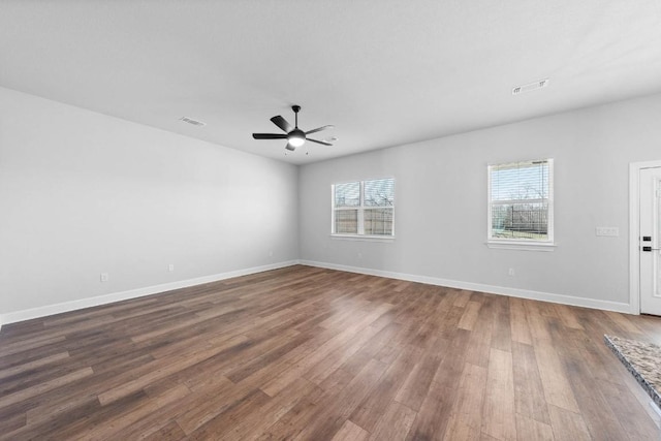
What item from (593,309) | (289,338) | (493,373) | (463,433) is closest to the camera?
(463,433)

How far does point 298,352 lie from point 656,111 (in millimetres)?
5576

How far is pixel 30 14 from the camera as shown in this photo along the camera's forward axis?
204 cm

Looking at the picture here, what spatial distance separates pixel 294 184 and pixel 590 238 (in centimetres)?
634

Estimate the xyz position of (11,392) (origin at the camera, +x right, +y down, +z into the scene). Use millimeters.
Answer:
(-2492, 1349, 1912)

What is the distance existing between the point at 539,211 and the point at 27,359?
6.85 meters

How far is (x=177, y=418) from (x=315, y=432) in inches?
37.4

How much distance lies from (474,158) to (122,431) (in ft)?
18.6

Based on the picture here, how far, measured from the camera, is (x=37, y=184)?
11.2 ft

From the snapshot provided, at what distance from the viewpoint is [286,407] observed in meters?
1.76

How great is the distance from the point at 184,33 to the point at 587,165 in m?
5.51

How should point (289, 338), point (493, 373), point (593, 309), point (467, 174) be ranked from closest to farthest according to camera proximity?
point (493, 373) → point (289, 338) → point (593, 309) → point (467, 174)

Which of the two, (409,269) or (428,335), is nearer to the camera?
(428,335)

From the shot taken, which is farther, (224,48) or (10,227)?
(10,227)

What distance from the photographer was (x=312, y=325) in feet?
10.1

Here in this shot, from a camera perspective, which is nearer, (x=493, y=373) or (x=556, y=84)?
(x=493, y=373)

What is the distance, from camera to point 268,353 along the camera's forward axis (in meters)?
2.46

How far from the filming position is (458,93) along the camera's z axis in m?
3.25

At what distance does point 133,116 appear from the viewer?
4.00 meters

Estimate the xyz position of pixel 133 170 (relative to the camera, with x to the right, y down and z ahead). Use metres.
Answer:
(-3.43, -0.86, 4.27)

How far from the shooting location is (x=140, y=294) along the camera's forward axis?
4305 millimetres

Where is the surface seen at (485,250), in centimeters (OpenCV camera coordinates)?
(287, 55, 452)

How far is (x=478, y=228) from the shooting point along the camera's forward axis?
4578 mm
